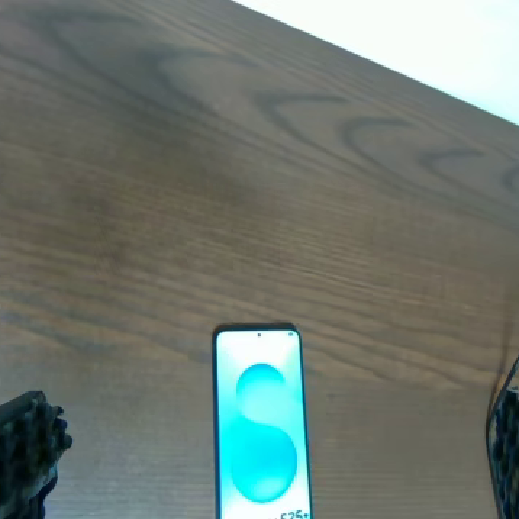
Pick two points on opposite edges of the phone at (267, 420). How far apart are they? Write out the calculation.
Physical span ~ 7.4 cm
Edges: (215, 422), (307, 420)
Span in the image = sqrt((307 - 215)**2 + (422 - 420)**2) = 92 px
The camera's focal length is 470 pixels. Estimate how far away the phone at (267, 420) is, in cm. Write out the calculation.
Depth = focal length * physical span / span in the image = 470 * 7.4 / 92 = 37.8 cm
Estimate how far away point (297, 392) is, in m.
0.38
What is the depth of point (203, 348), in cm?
36.5
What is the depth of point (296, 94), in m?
0.47
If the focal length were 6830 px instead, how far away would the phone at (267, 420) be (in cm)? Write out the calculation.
Depth = focal length * physical span / span in the image = 6830 * 7.4 / 92 = 549.4 cm
